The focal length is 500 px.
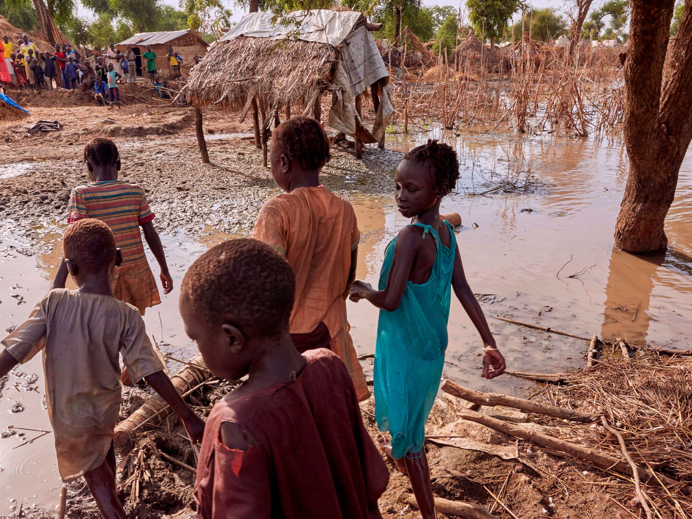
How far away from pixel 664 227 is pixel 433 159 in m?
6.73

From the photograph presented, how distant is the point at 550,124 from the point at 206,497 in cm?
1543

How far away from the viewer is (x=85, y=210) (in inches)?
108

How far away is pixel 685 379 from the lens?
9.72 ft

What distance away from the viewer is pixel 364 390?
245 cm

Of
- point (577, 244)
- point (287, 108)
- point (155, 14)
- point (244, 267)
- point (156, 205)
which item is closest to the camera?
point (244, 267)

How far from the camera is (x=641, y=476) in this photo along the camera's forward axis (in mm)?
2394

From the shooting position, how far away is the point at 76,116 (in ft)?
51.3

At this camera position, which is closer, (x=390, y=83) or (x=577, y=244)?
(x=577, y=244)

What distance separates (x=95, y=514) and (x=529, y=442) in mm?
2193

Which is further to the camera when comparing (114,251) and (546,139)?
(546,139)

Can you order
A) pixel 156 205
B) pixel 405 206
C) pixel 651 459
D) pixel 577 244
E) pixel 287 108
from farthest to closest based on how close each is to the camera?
pixel 287 108 → pixel 156 205 → pixel 577 244 → pixel 651 459 → pixel 405 206

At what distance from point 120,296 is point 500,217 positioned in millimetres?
5988

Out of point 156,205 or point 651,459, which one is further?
point 156,205

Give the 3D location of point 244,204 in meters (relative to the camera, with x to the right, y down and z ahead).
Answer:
(-1.61, -0.87, 7.90)

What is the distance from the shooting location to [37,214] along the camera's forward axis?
7231 mm

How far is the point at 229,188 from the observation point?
8.81m

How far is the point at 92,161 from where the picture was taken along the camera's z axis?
9.15 feet

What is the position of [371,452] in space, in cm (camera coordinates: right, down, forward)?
(6, 48, 125)

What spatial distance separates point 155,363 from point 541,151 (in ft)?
40.8

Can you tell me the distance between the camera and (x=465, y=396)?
2813mm

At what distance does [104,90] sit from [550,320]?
18.7 metres

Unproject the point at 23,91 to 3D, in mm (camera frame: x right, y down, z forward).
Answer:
(-11787, -6130, 18156)
